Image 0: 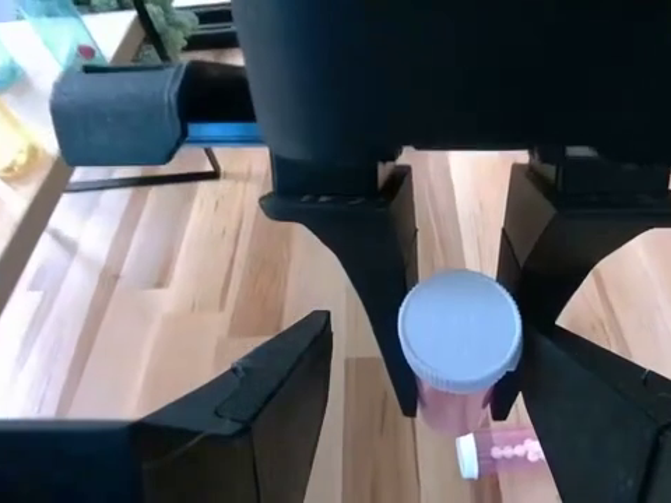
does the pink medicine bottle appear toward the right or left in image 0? right
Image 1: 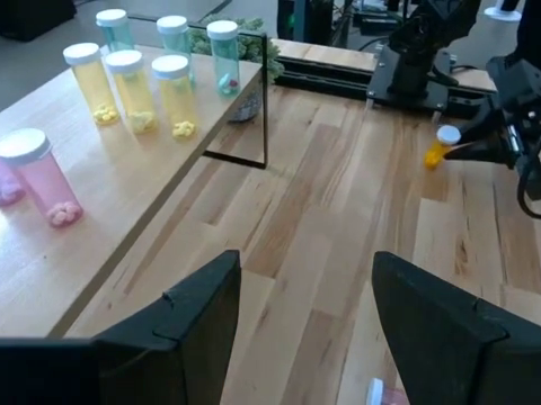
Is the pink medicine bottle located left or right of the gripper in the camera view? left
